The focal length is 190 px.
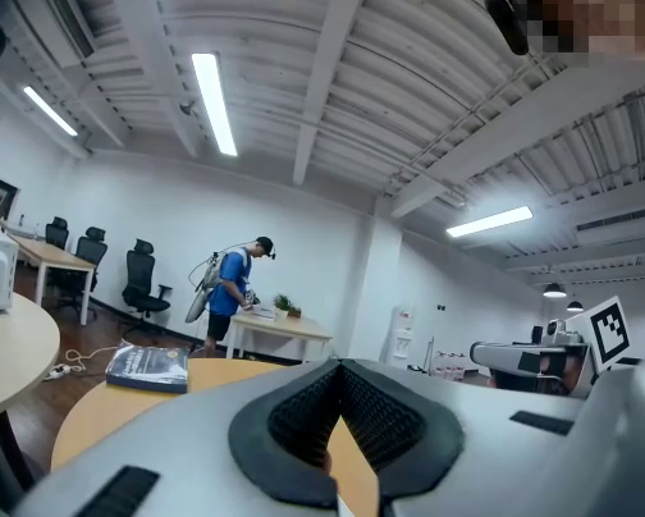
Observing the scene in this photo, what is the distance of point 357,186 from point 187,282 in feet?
9.934

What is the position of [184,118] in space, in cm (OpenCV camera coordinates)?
(-180.4, -181.1, 193.9)

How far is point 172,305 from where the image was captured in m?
2.402

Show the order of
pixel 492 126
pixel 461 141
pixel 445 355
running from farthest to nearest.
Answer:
pixel 445 355
pixel 461 141
pixel 492 126

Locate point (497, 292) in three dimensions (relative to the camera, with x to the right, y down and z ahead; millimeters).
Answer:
(4293, 813, 3655)

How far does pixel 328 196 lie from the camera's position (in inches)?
118.38

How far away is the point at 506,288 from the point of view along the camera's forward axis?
3.728 metres

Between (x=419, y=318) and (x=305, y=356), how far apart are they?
7.078 ft

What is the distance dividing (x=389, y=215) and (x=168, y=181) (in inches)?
143.02

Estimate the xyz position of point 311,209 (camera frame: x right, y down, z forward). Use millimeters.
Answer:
(-175, -774, 2994)

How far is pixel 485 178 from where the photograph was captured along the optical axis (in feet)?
6.301

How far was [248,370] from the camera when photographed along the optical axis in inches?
30.42

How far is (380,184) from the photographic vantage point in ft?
9.516

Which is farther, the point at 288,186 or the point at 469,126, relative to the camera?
the point at 288,186

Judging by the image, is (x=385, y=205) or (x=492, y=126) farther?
(x=385, y=205)

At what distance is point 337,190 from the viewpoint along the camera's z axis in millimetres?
3050

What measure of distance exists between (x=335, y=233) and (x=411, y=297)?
1.793 metres

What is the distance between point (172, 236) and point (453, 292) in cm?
510.7

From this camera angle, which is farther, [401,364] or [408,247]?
[408,247]

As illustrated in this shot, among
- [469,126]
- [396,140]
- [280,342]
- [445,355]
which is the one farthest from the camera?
[445,355]

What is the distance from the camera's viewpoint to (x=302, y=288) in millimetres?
2853

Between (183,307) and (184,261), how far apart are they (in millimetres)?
658

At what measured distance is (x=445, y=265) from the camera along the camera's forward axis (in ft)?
11.315
